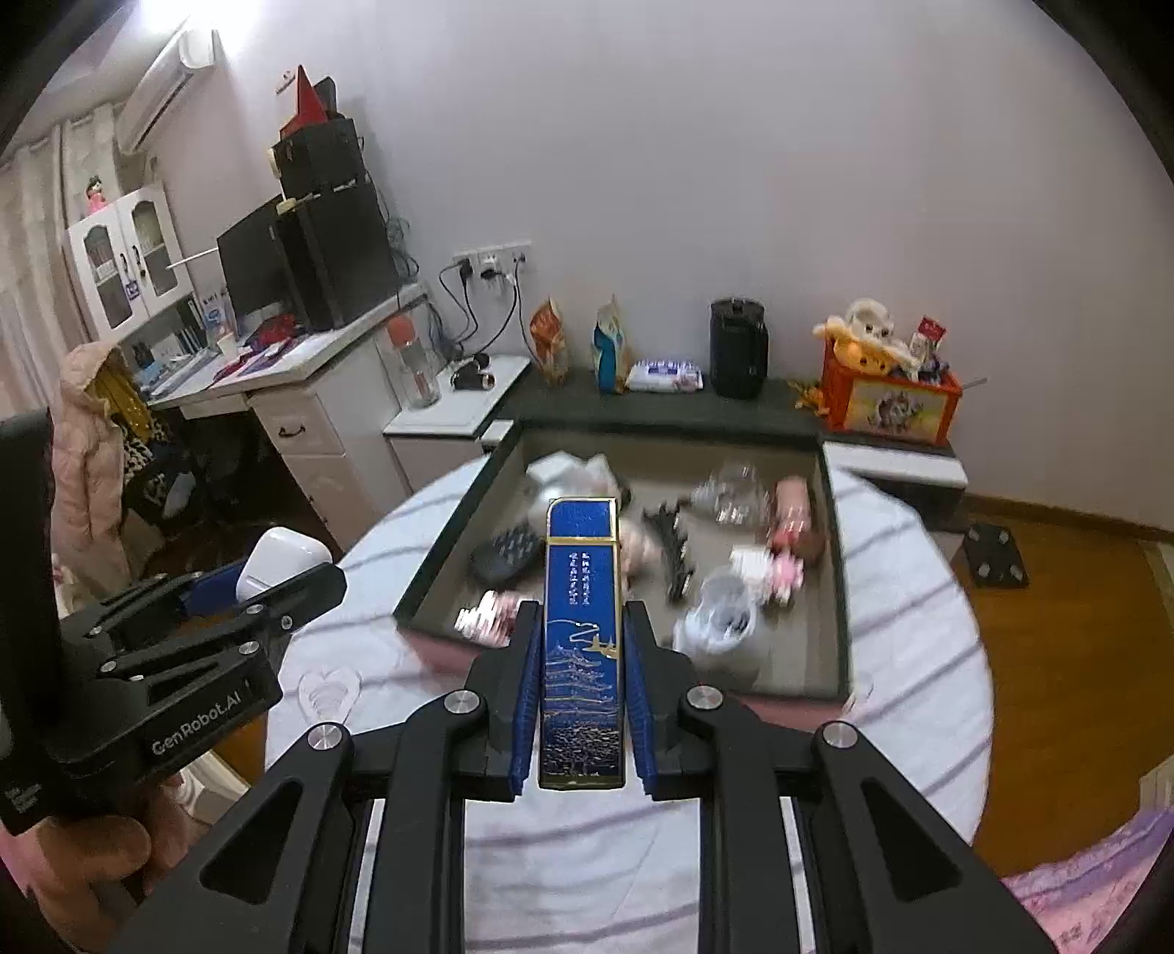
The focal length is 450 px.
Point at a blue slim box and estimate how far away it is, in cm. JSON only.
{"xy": [580, 743], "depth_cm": 8.8}
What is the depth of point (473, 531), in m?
0.358
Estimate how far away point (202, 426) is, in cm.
132.7
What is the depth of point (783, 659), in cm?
26.4
